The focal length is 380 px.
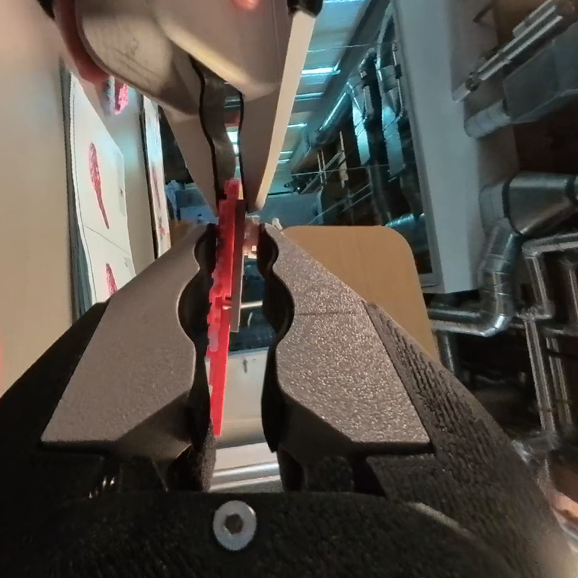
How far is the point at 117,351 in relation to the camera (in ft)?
0.257

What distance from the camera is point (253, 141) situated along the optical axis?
0.415ft

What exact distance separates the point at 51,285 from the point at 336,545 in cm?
17.2

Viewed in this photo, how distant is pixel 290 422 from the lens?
0.240 ft

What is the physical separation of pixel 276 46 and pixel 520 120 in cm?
307.9

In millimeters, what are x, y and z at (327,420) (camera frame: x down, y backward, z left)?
(23, -71, -6)

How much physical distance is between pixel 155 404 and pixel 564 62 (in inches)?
115.54

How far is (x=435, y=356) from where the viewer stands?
58.1cm

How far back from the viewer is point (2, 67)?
138 mm

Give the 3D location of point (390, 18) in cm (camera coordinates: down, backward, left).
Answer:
(-257.7, -357.3, -91.5)

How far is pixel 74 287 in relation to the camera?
0.194 metres

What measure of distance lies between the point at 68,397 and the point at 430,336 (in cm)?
56.8

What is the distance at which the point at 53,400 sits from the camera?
0.067 m

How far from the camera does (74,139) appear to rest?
20.8cm

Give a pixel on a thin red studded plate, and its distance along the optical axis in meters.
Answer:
(222, 324), 0.134 meters
